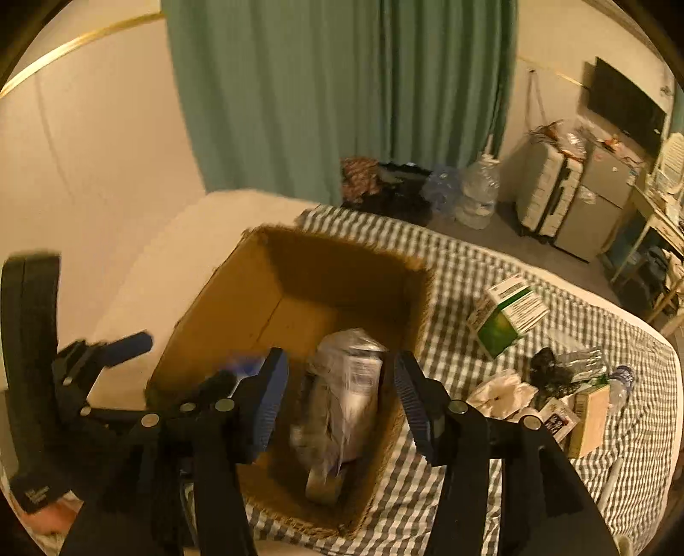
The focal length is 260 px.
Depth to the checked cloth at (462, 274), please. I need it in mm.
393 mm
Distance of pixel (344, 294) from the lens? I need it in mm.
334 mm
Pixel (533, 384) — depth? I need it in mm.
280 mm
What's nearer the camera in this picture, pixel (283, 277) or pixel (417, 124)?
Pixel (283, 277)
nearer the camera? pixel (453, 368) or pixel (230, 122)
Pixel (453, 368)
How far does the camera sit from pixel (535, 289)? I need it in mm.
362 mm
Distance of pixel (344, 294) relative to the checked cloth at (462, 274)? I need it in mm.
202 mm
